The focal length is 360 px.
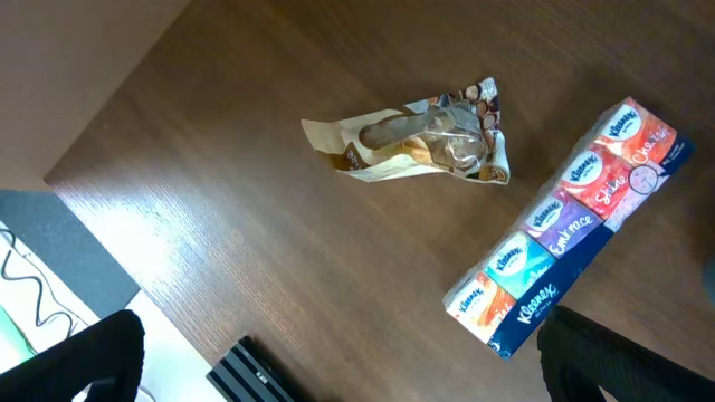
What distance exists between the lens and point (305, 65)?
0.447 m

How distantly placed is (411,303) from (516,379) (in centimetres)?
13.7

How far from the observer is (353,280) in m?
0.422

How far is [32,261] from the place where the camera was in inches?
54.58

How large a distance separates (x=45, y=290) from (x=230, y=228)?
1430mm

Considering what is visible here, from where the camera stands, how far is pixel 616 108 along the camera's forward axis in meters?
0.346

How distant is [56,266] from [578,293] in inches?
67.59

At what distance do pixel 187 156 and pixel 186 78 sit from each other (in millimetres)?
103

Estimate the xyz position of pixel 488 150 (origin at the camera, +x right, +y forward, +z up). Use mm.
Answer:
(132, 367, 52)

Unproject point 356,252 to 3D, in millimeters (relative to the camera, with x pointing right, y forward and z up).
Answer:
(-2, 424, -60)

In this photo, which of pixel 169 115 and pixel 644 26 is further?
pixel 169 115

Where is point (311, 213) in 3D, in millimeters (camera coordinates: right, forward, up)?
(-56, 434, -14)

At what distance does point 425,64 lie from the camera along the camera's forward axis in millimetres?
425

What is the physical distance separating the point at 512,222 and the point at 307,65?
30.5 cm

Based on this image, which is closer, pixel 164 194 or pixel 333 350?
pixel 333 350

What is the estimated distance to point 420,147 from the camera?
1.217 feet

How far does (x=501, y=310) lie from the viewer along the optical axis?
339 mm

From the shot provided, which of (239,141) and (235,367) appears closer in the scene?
(235,367)

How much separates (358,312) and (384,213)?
0.118m

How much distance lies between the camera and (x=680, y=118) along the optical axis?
38.1 cm

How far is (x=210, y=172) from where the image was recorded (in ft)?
1.500
